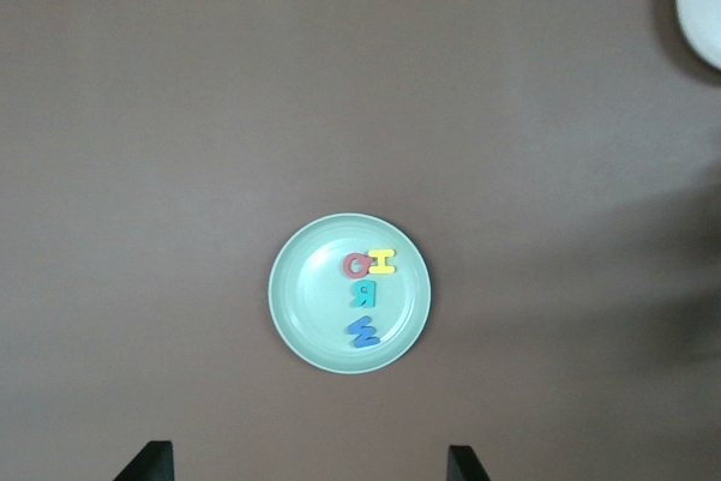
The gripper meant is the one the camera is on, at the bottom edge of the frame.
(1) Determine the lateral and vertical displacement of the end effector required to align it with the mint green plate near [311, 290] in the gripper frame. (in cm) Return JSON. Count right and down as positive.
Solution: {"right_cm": -2.8, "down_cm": -2.7}
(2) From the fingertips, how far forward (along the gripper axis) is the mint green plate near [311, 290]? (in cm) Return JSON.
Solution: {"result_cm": 43.3}
